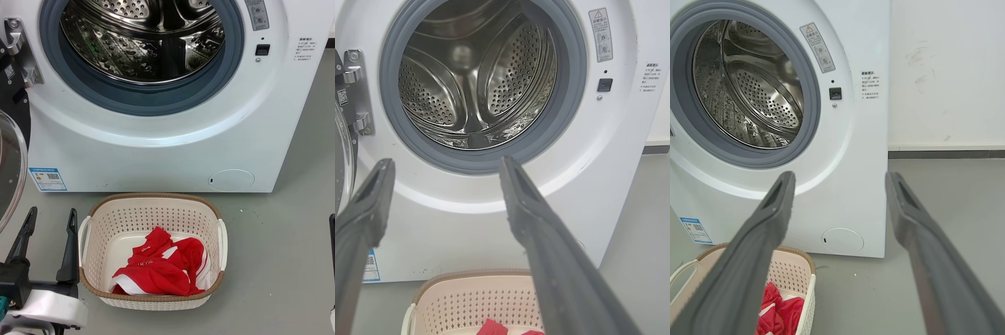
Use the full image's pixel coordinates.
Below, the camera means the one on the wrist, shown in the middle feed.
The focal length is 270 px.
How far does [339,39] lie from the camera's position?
35.0 centimetres

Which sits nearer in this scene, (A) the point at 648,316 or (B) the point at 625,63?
(B) the point at 625,63

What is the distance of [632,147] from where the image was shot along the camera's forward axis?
54.1cm

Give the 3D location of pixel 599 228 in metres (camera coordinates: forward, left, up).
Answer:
(0.644, -0.211, -0.134)

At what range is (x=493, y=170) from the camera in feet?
1.718

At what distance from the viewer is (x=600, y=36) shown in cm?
43.8

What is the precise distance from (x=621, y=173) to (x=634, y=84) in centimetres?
17.8

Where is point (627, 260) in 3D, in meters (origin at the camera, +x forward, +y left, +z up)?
(0.801, -0.333, -0.250)

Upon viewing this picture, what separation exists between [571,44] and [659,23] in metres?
0.133

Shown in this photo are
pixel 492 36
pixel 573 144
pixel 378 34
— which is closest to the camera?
pixel 378 34

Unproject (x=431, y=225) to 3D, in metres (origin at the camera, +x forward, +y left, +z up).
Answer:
(0.541, 0.147, -0.121)

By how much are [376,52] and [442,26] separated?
1.254ft

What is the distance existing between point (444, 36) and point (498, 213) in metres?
0.516

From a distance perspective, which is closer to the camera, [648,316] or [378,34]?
[378,34]

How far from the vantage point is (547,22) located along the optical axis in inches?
16.51

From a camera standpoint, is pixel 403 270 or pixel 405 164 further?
pixel 403 270

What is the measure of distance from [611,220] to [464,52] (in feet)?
1.913

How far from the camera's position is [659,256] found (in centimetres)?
82.4

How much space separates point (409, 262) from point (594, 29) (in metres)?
0.579

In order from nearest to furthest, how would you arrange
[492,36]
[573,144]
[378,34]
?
[378,34] → [573,144] → [492,36]

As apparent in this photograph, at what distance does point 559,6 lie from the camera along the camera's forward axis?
400 millimetres

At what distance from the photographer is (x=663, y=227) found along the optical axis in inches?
36.52

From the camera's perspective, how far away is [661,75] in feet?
1.561
